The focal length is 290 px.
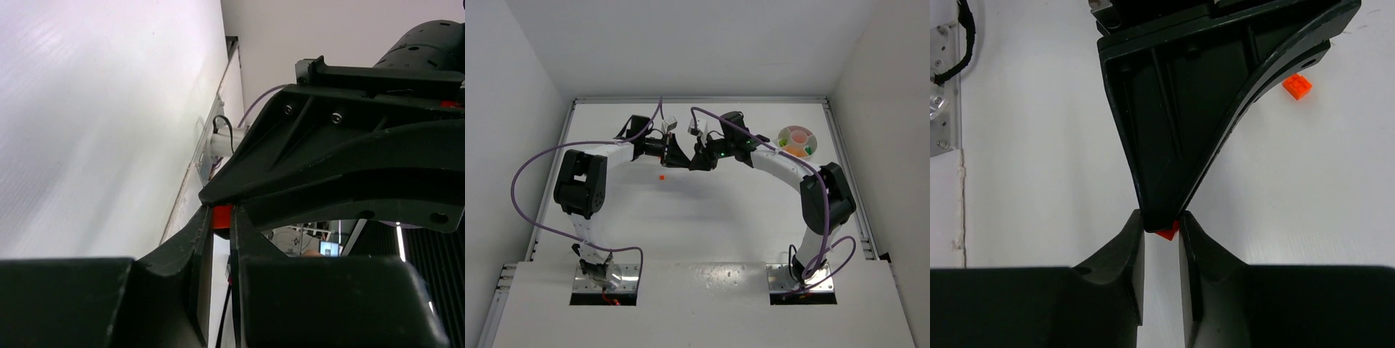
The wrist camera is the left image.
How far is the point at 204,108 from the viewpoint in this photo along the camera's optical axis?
57.6 cm

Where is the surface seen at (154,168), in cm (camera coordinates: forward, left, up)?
(39.6, 11.2, 0.8)

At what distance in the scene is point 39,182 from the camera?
0.22 m

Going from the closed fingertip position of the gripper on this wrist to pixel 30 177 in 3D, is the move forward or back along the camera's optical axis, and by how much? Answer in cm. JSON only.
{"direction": "forward", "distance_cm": 6.1}

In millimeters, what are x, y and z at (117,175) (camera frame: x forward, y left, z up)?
(315, 130, -2)

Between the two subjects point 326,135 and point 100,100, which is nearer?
point 326,135

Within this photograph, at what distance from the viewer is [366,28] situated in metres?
0.66

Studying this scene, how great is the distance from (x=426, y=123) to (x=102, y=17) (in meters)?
0.28

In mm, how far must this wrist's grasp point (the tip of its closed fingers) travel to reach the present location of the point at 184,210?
373

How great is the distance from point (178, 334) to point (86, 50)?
10.35 inches

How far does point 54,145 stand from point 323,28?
2.184ft

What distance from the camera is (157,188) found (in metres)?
0.41

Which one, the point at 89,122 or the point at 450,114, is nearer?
the point at 450,114

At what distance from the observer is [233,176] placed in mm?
147

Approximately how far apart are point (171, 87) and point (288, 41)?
0.43m

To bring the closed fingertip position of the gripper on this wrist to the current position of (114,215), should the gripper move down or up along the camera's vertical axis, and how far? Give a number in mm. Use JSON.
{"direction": "down", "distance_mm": 28}

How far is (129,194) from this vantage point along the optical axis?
0.34 meters

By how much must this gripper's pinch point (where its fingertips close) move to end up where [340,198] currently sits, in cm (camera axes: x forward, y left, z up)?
(0.0, -6.2, 0.6)

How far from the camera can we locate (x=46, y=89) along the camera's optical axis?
0.704 ft

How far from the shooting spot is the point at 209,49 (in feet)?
1.87

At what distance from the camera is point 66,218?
0.813 feet

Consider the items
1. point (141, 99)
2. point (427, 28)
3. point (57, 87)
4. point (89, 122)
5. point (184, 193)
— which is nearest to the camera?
point (427, 28)

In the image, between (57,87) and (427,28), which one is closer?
(427,28)

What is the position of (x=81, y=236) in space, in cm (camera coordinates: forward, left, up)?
(26.8, 14.6, -5.9)

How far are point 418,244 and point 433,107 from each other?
10.166 ft

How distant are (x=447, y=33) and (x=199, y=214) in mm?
205

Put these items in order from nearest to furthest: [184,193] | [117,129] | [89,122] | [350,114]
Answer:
1. [350,114]
2. [89,122]
3. [117,129]
4. [184,193]
